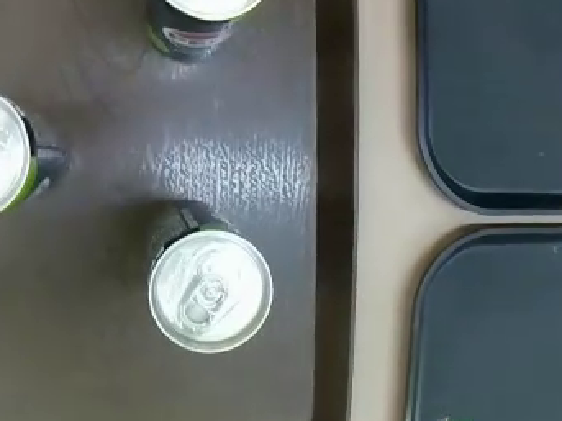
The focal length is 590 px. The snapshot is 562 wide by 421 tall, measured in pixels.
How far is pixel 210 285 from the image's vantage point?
238mm

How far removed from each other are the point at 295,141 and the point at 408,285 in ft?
0.412

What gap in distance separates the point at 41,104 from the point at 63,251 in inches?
3.50

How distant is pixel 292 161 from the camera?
0.363 meters

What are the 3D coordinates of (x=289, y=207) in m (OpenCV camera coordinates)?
(0.005, -0.002, 0.366)

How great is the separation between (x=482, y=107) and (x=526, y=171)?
0.193 ft

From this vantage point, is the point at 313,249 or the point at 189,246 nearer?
the point at 189,246

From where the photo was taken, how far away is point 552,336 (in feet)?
1.408

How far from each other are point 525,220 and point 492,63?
0.116 metres

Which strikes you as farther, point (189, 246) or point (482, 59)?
point (482, 59)

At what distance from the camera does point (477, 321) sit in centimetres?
40.9

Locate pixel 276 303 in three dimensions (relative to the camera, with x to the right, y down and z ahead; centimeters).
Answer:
(-0.3, 5.9, 37.1)

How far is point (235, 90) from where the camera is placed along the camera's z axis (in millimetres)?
350

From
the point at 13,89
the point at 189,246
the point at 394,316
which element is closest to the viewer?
the point at 189,246

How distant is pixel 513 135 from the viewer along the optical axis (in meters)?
0.398

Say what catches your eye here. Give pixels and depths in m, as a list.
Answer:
- can tops (208, 289): 0.238 m

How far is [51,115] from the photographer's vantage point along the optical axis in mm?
326

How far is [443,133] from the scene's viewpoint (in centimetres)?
38.5
